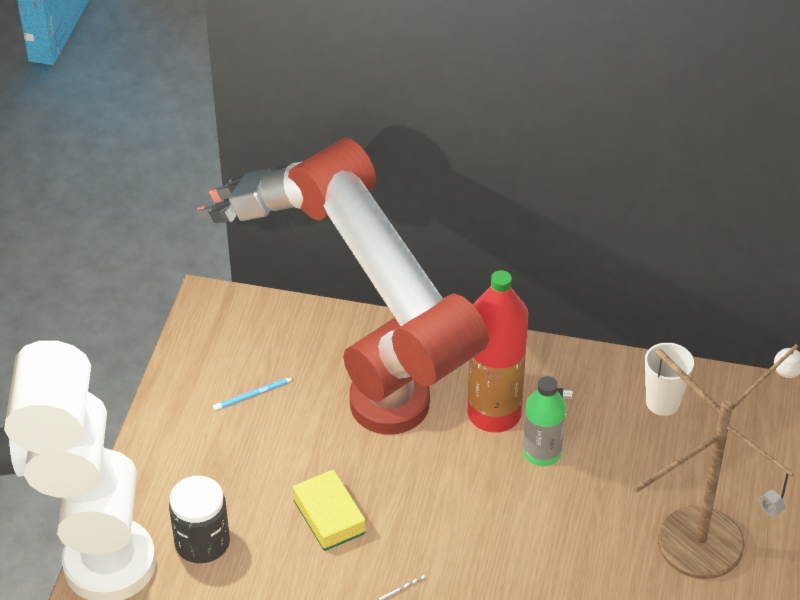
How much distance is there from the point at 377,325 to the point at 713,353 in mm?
689

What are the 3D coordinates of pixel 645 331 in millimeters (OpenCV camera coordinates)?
(452, 58, 3474)

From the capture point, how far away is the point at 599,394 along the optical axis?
3.065 metres

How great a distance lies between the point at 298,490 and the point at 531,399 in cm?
38.3

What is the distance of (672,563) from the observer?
282.2 centimetres

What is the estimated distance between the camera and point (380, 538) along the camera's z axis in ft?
9.415

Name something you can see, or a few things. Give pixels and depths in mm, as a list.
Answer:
- jar [199,519]: 2758 mm
- bottle [499,359]: 2883 mm

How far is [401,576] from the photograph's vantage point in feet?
9.257

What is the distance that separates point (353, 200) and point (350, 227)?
0.052 meters

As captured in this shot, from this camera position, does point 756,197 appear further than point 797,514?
Yes

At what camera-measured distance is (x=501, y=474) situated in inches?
116.27

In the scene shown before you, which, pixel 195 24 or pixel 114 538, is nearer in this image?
pixel 114 538

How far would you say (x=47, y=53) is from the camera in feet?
15.051

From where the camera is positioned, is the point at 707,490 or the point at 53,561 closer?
the point at 707,490

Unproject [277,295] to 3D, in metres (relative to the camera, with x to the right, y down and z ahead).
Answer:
(-0.209, -0.008, 3.220)

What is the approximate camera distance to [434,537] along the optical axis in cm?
287.1

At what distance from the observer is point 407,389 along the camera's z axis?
2.987 metres

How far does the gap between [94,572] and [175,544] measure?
12.9 cm
